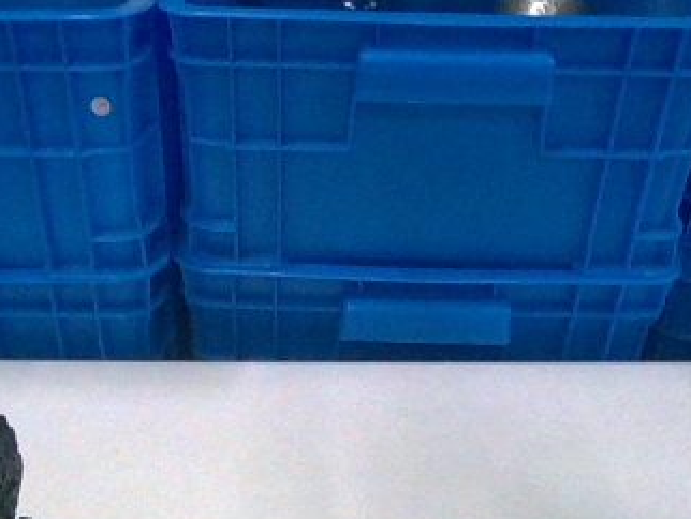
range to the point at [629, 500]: 18 inches
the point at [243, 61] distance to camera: 18 inches
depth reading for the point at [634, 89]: 19 inches
